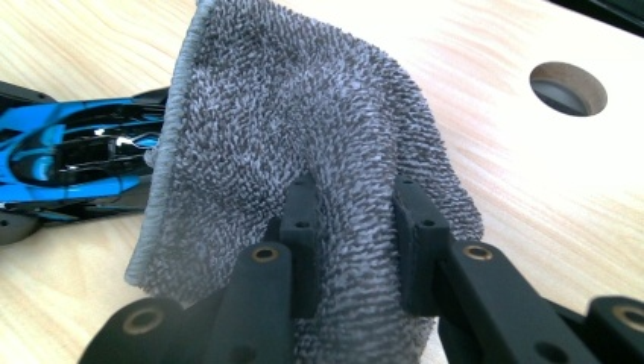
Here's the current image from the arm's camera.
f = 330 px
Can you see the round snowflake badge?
no
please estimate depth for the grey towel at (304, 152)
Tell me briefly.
3.6 in.
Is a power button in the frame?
no
